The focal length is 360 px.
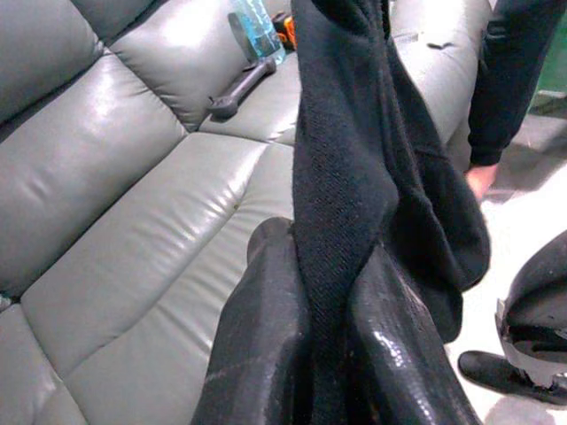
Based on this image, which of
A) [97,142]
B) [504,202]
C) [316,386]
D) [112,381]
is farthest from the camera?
[504,202]

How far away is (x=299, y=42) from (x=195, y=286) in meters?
0.525

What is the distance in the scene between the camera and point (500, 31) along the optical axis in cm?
80.5

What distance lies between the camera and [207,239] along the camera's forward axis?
65.8 cm

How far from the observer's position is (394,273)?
0.063 m

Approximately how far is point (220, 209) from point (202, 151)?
0.710 feet

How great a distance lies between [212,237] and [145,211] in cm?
18.2

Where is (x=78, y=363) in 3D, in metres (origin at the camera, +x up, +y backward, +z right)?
(-0.244, -0.569, -0.331)

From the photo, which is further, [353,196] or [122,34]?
[122,34]

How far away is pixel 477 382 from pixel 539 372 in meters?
0.234

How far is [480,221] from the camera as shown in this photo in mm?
160

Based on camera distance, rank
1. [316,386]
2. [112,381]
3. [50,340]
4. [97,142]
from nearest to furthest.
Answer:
[316,386] < [112,381] < [50,340] < [97,142]

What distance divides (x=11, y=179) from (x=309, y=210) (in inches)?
34.18

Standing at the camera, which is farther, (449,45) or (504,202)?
(504,202)

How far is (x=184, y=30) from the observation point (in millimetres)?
912

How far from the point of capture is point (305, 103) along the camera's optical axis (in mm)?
77

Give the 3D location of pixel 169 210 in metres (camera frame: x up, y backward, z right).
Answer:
(0.001, -0.710, -0.230)

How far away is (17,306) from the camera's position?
0.723 meters

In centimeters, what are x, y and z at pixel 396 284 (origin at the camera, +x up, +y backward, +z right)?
(-1.2, -6.0, 1.9)

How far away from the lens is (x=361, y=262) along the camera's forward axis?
0.062 meters

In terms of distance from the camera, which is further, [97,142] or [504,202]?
[504,202]

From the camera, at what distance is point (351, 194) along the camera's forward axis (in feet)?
0.214
